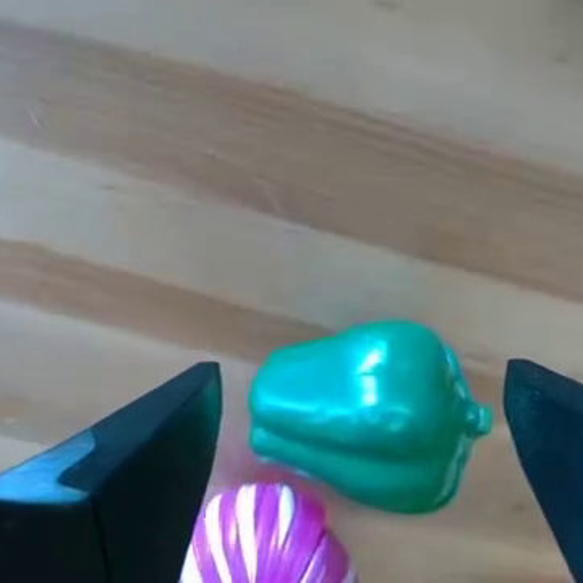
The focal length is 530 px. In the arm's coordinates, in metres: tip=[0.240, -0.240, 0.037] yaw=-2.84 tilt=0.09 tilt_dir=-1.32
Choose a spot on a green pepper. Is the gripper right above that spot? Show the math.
Green pepper: pixel (366, 413)
Going straight down, the gripper lands at: (365, 383)
Gap right in the picture ≈ 0.000 m
Gap up in the picture ≈ -0.004 m
Picture right, in the arm's axes = (cos(yaw), sin(yaw)) = (cos(-2.84), sin(-2.84)) = (-0.955, -0.297)
Picture up, in the arm's axes = (-sin(yaw), cos(yaw)) = (0.297, -0.955)
Move = gap right × picture right + gap up × picture up = 0.000 × (-0.955, -0.297) + (-0.004) × (0.297, -0.955) = (-0.001, 0.004) m
Goal = tip + move = (0.240, -0.240) + (-0.001, 0.004) = (0.239, -0.236) m
Length of the move = √((-0.001)² + 0.004²) = 0.004 m
Lined up (within 0.02 m)? 0.004 < 0.02, so yes
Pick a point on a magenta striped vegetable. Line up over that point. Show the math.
Magenta striped vegetable: pixel (264, 536)
Going straight down, the gripper lands at: (365, 383)
Gap right in the picture ≈ -0.023 m
Gap up in the picture ≈ -0.047 m
Picture right, in the arm's axes = (cos(yaw), sin(yaw)) = (cos(-2.84), sin(-2.84)) = (-0.955, -0.297)
Picture up, in the arm's axes = (-sin(yaw), cos(yaw)) = (0.297, -0.955)
Move = gap right × picture right + gap up × picture up = -0.023 × (-0.955, -0.297) + (-0.047) × (0.297, -0.955) = (0.008, 0.052) m
Goal = tip + move = (0.240, -0.240) + (0.008, 0.052) = (0.248, -0.188) m
Length of the move = √(0.008² + 0.052²) = 0.053 m
Lined up before the move (within 0.02 m)? 0.053 ≥ 0.02, so no
